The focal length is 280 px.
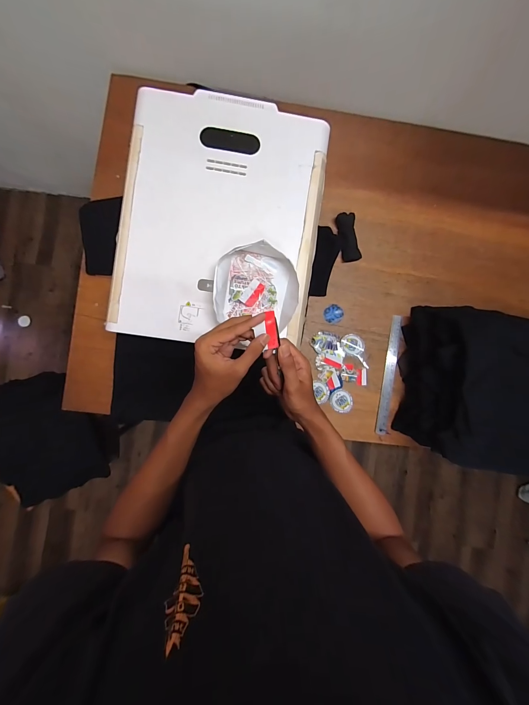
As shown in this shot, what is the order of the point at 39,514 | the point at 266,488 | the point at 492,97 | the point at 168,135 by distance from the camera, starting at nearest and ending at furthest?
the point at 266,488 < the point at 168,135 < the point at 492,97 < the point at 39,514

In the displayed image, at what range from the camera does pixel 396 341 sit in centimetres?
76.1

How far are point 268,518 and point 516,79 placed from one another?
3.817ft

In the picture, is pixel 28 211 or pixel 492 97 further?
pixel 28 211

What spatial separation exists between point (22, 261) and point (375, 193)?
5.815 ft

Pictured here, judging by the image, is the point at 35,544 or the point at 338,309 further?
the point at 35,544

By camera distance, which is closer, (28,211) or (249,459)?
(249,459)

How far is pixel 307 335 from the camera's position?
75.1 cm

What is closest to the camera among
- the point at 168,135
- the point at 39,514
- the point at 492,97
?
the point at 168,135

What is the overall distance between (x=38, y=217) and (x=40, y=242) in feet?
0.48

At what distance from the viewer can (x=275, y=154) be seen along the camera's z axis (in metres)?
0.57

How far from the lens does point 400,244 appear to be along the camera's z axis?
0.77 metres

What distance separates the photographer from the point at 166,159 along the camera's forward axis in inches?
22.07

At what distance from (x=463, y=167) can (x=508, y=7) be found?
0.30 metres

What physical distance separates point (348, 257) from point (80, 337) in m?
0.73

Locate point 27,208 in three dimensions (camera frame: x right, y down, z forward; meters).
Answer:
(-1.315, -0.803, 1.529)

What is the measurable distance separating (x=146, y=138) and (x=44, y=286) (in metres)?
1.34

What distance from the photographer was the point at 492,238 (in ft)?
2.58

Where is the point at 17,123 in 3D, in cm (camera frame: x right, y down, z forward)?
(-112.7, -104.6, 125.8)

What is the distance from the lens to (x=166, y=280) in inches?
22.23

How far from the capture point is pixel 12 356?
1472mm

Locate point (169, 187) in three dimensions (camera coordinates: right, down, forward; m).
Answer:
(-0.193, -0.335, 0.560)

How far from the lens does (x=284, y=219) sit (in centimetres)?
58.1
